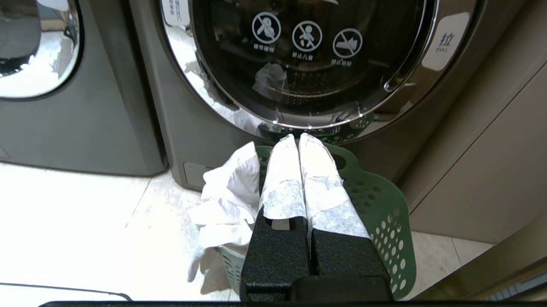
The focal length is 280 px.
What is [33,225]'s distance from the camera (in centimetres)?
78.4

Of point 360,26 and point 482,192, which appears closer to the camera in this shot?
point 360,26

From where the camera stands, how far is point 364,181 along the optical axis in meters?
0.661

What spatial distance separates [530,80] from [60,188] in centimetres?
122.0

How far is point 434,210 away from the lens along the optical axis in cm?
81.7

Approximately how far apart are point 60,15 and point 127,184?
521 mm

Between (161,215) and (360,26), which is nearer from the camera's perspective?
(360,26)

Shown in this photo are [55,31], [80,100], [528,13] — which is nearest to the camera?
[528,13]

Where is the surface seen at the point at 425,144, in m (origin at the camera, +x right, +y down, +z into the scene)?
(0.385, -0.027, 0.716)

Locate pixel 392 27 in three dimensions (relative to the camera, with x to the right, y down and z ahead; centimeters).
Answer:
(20.6, -22.5, 48.8)

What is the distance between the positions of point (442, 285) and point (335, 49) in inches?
17.81

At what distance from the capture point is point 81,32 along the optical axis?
56.6 cm

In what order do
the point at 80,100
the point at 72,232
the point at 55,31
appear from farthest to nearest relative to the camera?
the point at 72,232 > the point at 80,100 > the point at 55,31

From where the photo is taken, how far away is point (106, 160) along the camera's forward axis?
857 mm

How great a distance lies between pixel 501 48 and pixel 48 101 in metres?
1.017

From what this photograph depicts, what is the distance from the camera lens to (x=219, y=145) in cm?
73.2

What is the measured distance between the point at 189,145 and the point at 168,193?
0.242 meters

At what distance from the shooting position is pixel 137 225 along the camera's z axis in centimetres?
81.5

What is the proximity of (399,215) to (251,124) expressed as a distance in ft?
1.288

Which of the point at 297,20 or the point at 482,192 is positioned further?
the point at 482,192

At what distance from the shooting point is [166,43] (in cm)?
54.7

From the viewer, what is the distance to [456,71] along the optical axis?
0.538m

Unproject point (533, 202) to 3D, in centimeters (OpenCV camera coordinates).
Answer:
(67.1, 12.2, 72.1)
